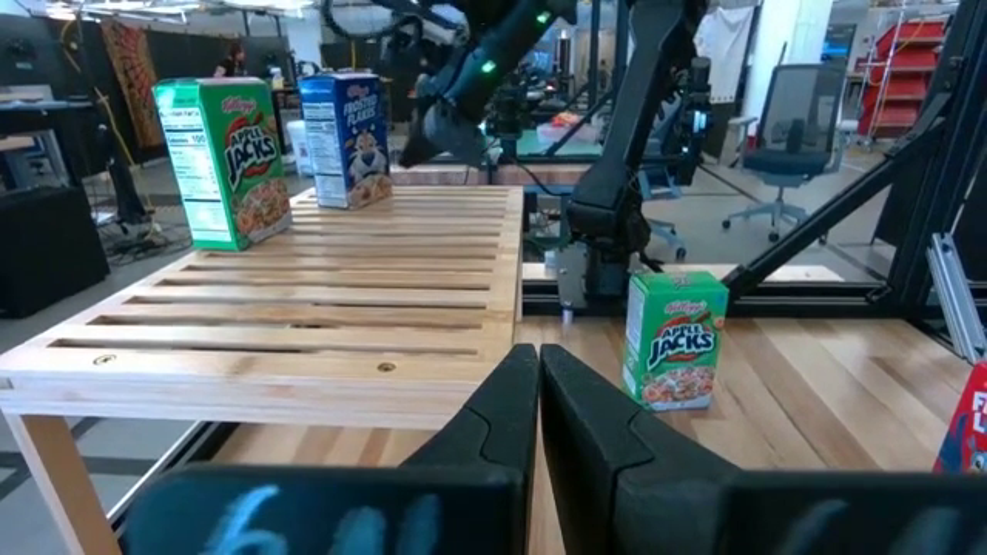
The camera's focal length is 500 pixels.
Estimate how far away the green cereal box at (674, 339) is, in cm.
46.3
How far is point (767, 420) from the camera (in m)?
0.45
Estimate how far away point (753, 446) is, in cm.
41.6
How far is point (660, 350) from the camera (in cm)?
43.7
